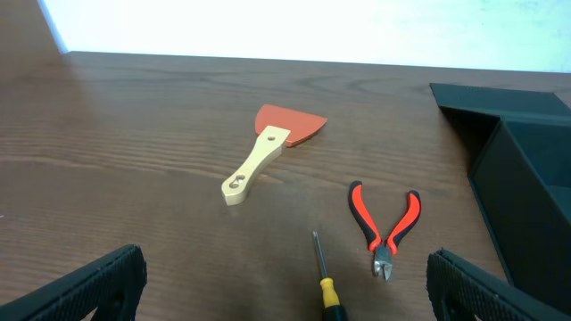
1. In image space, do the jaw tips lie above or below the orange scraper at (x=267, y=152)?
below
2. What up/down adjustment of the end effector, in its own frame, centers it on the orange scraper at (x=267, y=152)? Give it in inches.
down: 2.8 in
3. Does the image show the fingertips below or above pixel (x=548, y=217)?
below
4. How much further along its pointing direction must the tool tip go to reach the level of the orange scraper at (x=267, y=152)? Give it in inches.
9.6 in
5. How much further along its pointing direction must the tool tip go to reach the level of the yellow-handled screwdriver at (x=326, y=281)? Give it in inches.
3.7 in
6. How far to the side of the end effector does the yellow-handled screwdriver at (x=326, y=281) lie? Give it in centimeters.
right: 3.2 cm
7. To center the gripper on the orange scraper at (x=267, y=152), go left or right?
left
